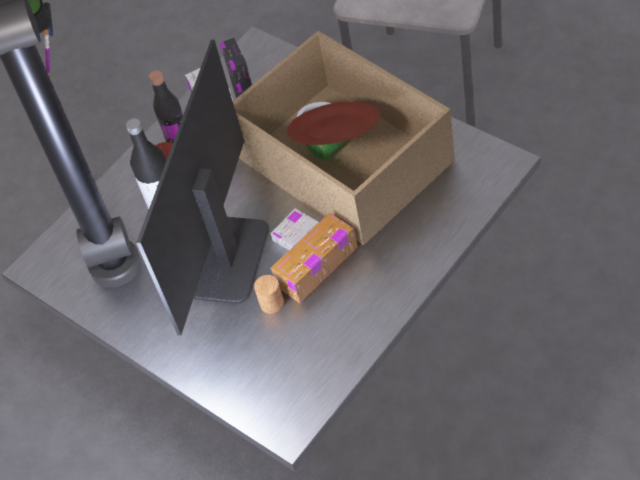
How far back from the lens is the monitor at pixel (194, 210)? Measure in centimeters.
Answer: 248 cm
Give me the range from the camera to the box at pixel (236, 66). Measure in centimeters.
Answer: 278 cm
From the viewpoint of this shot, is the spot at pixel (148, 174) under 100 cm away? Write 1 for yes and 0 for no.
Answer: 0
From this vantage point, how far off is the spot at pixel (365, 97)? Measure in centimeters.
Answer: 285 cm
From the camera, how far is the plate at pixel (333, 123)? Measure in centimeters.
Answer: 271 cm
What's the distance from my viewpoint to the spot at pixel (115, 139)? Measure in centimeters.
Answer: 416 cm
